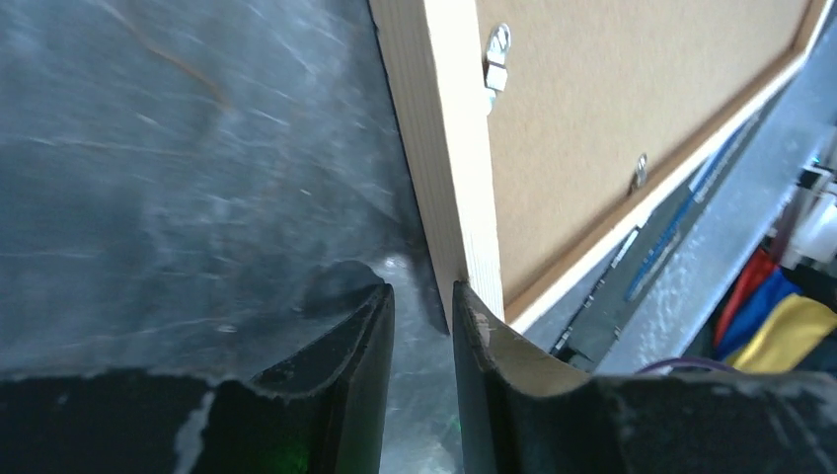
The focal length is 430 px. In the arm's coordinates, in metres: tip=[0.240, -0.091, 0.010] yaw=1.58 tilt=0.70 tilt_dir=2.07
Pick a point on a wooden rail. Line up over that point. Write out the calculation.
Wooden rail: pixel (439, 148)
Spot straight below the gripper: (405, 279)
Gap right in the picture ≈ 0.002 m
Gap up in the picture ≈ 0.055 m
Picture right, in the arm's axes = (cos(yaw), sin(yaw)) = (cos(1.58), sin(1.58)) = (-0.009, 1.000)
Picture up, in the arm's axes = (-sin(yaw), cos(yaw)) = (-1.000, -0.009)
Move = gap right · picture right + gap up · picture up = 0.002 · (-0.009, 1.000) + 0.055 · (-1.000, -0.009) = (-0.055, 0.002) m
Goal = tip + move = (0.240, -0.091) + (-0.055, 0.002) = (0.185, -0.089) m
Length of the move = √((-0.055)² + 0.002²) = 0.055 m
Lined up before moving (within 0.02 m)? 0.055 ≥ 0.02, so no
